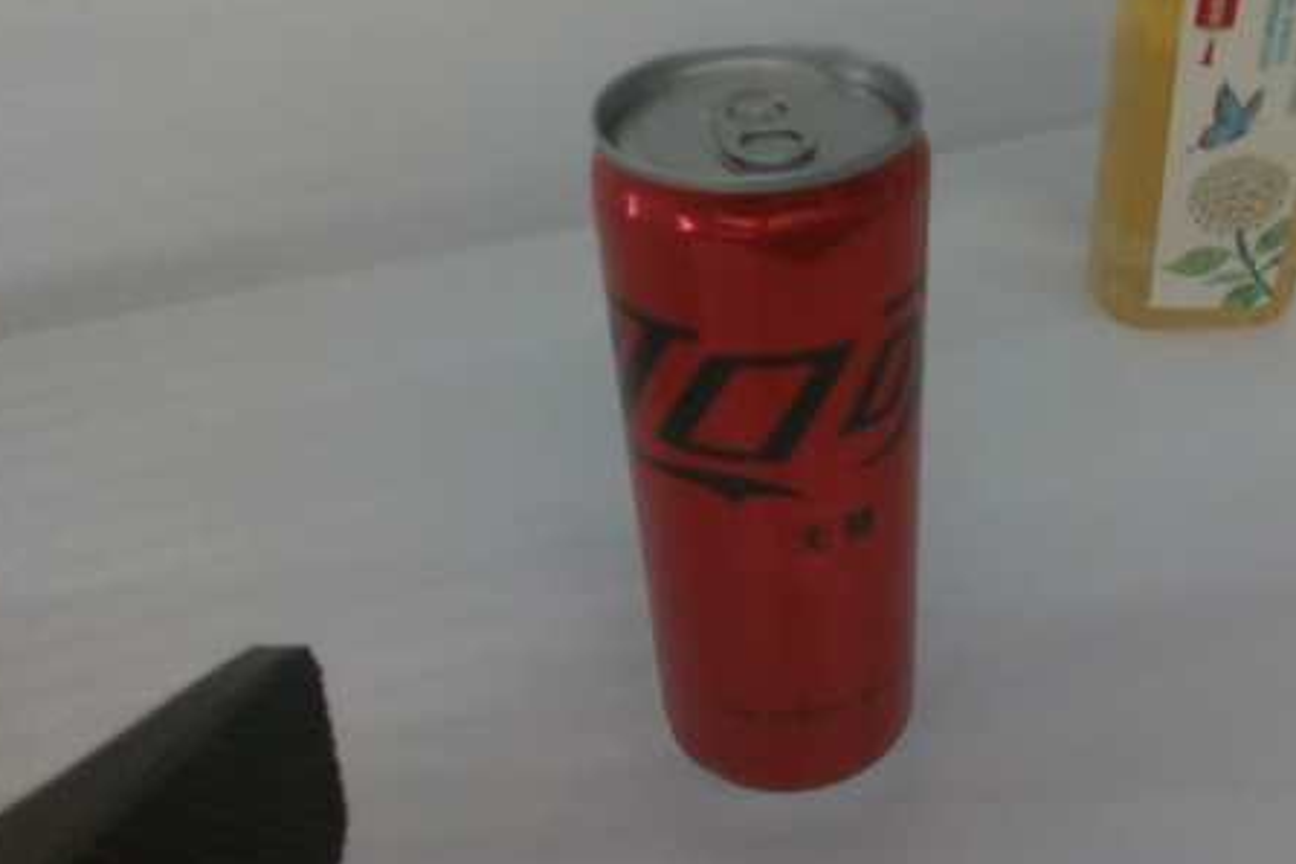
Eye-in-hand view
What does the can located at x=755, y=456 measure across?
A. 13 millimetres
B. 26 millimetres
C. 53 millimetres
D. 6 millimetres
C
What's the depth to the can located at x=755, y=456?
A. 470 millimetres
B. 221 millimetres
B
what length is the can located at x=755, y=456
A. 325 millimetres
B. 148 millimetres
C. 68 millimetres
B
